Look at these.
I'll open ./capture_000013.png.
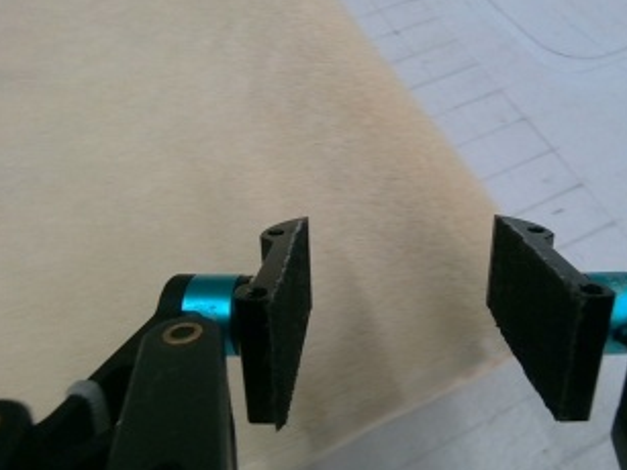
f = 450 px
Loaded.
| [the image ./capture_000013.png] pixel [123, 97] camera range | 0.22 metres |
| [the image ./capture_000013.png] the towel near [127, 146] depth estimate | 0.21 metres |
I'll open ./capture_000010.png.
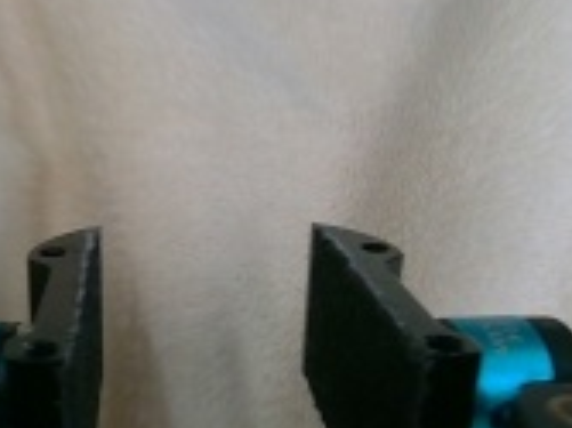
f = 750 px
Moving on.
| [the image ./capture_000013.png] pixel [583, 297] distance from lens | 0.07 metres |
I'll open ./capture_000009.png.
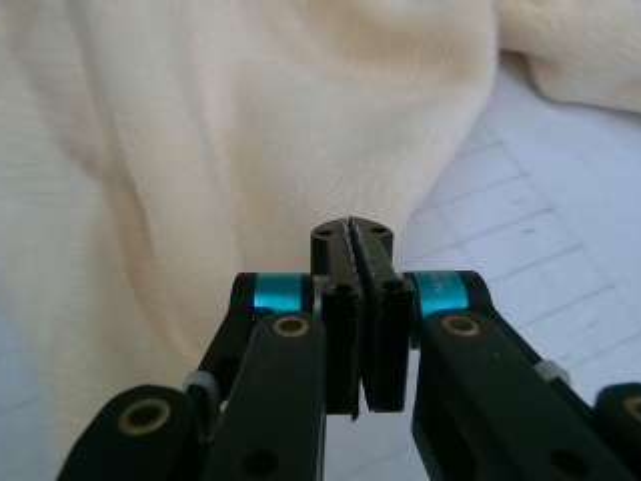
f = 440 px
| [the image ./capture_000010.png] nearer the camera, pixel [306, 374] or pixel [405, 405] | pixel [405, 405] |
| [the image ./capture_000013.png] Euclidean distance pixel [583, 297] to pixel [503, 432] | 0.08 metres |
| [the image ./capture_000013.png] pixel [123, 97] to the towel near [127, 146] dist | 0.03 metres |
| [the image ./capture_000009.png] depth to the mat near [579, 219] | 0.19 metres |
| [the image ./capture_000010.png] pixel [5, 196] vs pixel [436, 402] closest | pixel [436, 402] |
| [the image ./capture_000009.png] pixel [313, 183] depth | 0.18 metres |
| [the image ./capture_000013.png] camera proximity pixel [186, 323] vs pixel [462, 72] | pixel [186, 323] |
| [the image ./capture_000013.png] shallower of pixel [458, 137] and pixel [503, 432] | pixel [503, 432] |
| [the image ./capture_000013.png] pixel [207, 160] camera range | 0.20 metres |
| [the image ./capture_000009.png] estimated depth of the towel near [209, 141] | 0.19 metres |
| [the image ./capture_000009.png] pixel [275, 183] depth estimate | 0.18 metres |
